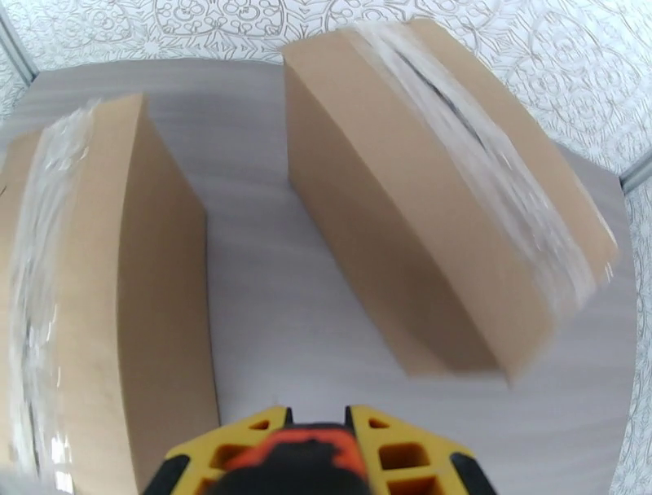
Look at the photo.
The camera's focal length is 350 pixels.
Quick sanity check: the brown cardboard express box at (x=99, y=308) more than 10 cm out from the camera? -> yes
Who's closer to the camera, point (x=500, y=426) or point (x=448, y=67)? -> point (x=448, y=67)
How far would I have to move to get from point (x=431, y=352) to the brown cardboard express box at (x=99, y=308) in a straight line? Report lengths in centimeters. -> around 18.9 cm
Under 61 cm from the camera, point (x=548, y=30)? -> yes
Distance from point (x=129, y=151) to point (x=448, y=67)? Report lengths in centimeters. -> around 20.2 cm
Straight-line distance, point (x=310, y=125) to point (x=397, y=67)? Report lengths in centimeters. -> around 6.7 cm
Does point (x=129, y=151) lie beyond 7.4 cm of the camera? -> yes
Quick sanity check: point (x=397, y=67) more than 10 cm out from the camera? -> yes
